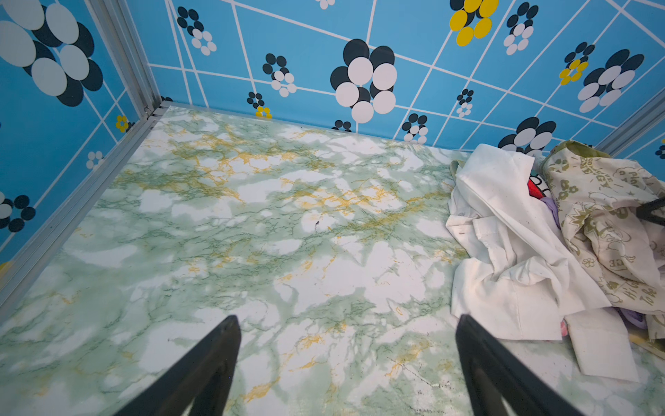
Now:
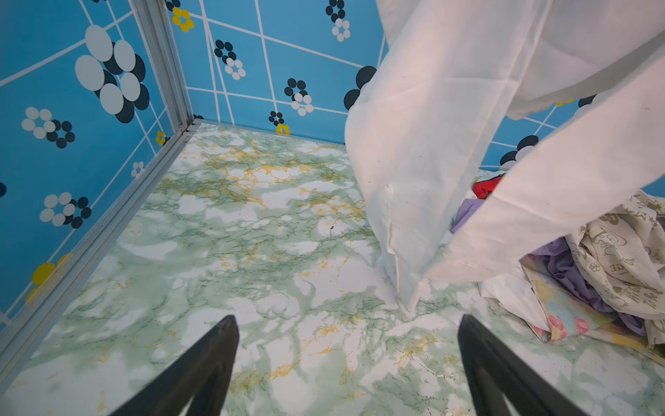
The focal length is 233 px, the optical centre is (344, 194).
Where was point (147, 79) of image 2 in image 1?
[97, 54]
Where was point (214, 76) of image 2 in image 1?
[180, 51]
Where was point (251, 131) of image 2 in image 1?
[227, 115]
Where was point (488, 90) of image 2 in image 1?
moved
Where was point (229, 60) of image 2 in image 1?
[195, 32]
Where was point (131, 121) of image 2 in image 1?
[81, 104]
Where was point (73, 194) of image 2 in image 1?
[7, 192]
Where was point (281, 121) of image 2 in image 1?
[260, 103]
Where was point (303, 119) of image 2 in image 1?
[286, 100]
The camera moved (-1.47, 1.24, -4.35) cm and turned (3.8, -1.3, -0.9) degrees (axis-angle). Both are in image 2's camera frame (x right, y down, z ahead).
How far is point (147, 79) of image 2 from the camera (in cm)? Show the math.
Match in image 1: (97, 54)
Lens distortion: small, but non-square pixels can throw off triangulation
Depth ≈ 45.5 cm
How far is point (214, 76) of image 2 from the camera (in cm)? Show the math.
Match in image 1: (180, 51)
Lens distortion: small, but non-square pixels can throw off triangulation
Depth ≈ 52.0 cm
